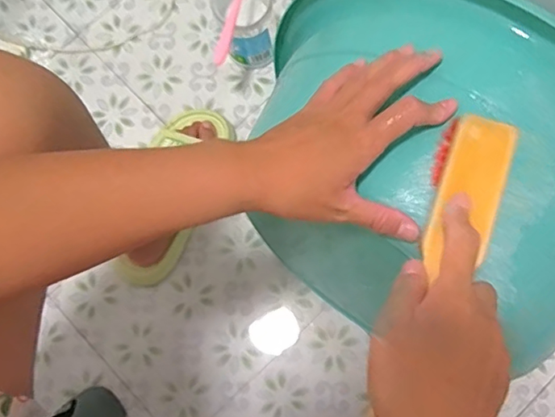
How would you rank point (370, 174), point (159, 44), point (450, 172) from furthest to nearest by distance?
point (159, 44), point (370, 174), point (450, 172)

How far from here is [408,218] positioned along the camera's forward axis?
35.4 cm

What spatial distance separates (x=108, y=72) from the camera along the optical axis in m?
0.891

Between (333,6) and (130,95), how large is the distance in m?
0.499

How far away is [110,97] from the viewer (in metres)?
0.883

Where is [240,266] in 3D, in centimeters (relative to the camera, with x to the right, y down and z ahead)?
(-5.3, 8.9, 79.3)

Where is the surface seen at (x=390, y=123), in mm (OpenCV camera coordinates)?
(76, -56, 343)

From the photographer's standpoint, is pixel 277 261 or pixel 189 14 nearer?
pixel 277 261

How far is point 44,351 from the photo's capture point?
787 millimetres

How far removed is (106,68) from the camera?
2.933ft

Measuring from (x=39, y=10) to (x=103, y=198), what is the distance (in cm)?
76.3

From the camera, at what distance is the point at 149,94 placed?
88.0 cm

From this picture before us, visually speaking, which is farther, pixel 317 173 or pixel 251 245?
pixel 251 245

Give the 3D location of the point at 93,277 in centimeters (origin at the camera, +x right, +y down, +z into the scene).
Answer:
(-27.2, 10.4, 80.9)

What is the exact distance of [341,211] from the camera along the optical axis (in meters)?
0.350

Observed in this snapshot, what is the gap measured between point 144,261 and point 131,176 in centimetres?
49.9

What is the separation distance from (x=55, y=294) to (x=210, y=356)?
248 mm

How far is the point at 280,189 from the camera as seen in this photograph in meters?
0.334

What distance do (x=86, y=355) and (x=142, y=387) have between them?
9.6 cm

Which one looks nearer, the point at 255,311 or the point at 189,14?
the point at 255,311

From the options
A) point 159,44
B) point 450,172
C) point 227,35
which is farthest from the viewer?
point 159,44

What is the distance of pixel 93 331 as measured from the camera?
31.09 inches

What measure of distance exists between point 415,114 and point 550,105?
0.343 ft
